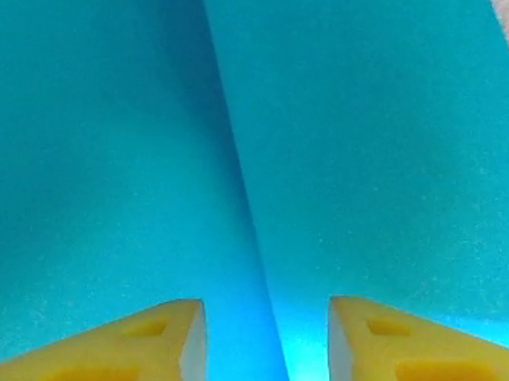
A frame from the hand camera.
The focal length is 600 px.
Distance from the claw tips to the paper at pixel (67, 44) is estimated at 0.054 meters.
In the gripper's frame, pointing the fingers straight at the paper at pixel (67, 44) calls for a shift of 0.031 meters to the left and 0.040 meters up.
